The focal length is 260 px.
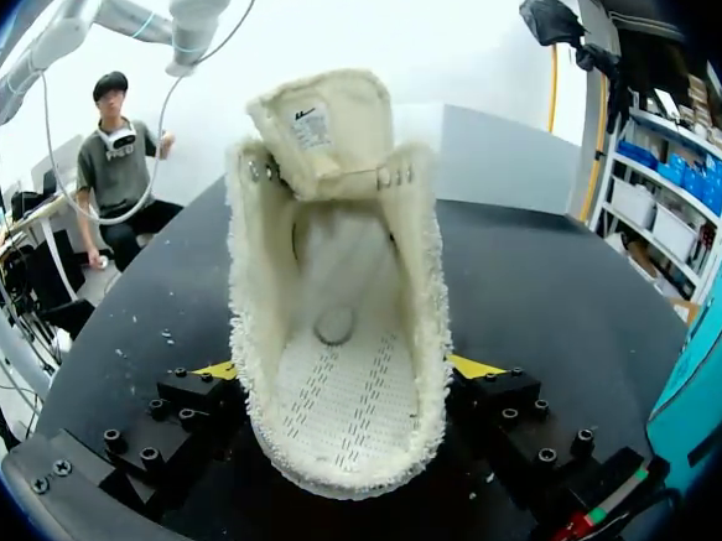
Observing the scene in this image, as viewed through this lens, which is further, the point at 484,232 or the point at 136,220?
the point at 136,220

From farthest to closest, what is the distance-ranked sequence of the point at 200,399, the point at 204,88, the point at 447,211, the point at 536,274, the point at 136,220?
1. the point at 204,88
2. the point at 136,220
3. the point at 447,211
4. the point at 536,274
5. the point at 200,399

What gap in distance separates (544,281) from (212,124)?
5.587ft

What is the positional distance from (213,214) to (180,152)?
4.937 ft

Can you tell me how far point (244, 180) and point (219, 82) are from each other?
5.311ft

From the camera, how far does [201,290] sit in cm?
16.6

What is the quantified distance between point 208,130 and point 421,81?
131.3 centimetres

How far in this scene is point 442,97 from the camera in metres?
1.291

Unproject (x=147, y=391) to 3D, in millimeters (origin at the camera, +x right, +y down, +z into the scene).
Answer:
(-111, 65, 92)

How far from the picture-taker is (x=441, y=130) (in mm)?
308

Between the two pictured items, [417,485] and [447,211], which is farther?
[447,211]

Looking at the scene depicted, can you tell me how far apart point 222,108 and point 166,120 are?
15.66 inches

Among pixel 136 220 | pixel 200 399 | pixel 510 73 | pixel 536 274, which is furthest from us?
pixel 510 73

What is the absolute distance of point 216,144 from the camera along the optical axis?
128.4 centimetres

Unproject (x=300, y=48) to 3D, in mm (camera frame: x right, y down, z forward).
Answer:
(-328, -1248, 1052)

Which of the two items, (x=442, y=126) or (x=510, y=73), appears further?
(x=510, y=73)

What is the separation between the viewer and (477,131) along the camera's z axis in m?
0.303

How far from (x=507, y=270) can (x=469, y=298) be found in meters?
0.066

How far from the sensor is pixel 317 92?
0.437 ft

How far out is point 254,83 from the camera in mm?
1127

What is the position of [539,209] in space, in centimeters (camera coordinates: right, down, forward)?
(31.4, -10.5, 37.4)

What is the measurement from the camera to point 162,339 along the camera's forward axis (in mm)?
123

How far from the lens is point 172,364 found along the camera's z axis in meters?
0.111
